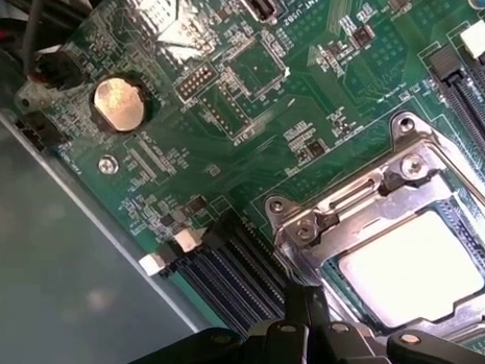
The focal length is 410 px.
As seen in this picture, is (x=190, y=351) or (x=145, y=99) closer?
(x=190, y=351)

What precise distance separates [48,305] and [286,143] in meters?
0.14

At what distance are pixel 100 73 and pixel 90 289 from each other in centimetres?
9.6

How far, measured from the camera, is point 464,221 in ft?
0.46

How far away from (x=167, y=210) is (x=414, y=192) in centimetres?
9.8

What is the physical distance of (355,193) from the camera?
144mm

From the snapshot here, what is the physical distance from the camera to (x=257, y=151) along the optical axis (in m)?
0.15

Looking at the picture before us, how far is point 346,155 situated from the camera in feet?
0.48

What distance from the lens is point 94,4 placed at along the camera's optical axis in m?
0.16

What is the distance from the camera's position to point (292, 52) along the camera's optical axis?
0.448 ft

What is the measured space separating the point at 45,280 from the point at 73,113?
0.08 metres

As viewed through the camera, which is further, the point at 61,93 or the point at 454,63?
the point at 61,93

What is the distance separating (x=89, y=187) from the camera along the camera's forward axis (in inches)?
7.07

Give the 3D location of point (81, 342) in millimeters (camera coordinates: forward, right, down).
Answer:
(205, -78, 78)

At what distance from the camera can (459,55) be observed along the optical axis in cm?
12.4

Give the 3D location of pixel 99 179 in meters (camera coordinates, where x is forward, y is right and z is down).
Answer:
(0.176, -0.060, -0.001)

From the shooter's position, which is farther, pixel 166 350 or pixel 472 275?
pixel 472 275
